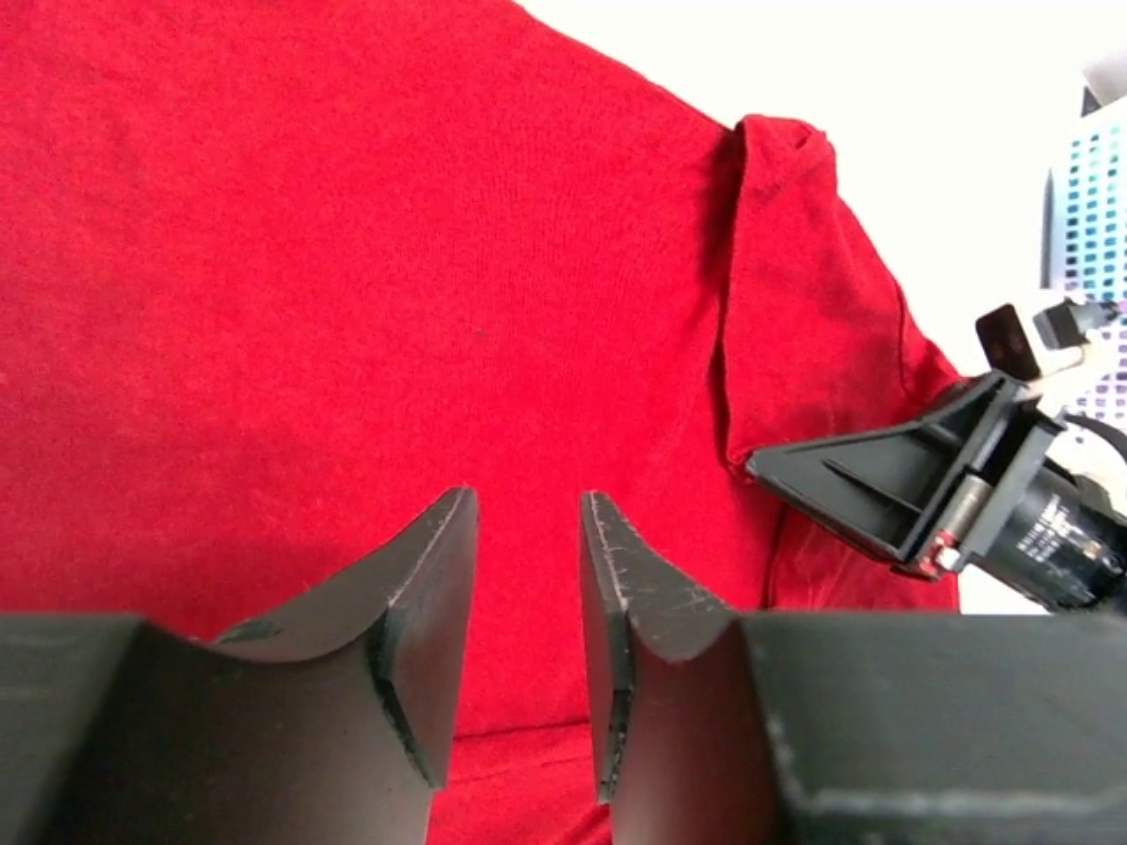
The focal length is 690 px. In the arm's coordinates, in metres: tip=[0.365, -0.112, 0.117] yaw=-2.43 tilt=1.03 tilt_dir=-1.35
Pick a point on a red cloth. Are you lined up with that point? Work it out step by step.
Red cloth: pixel (346, 259)
Going straight down, the gripper lands at: (345, 472)
Gap right in the picture ≈ -0.001 m
Gap up in the picture ≈ 0.071 m
Picture right, in the arm's axes = (cos(yaw), sin(yaw)) = (cos(-2.43), sin(-2.43)) = (-0.757, -0.653)
Picture up, in the arm's axes = (-sin(yaw), cos(yaw)) = (0.653, -0.757)
Move = gap right × picture right + gap up × picture up = -0.001 × (-0.757, -0.653) + 0.071 × (0.653, -0.757) = (0.047, -0.053) m
New position = tip + move = (0.365, -0.112) + (0.047, -0.053) = (0.412, -0.165) m
Length of the move = √(0.047² + (-0.053)²) = 0.071 m
Lined up (within 0.02 m)? 0.071 ≥ 0.02, so no
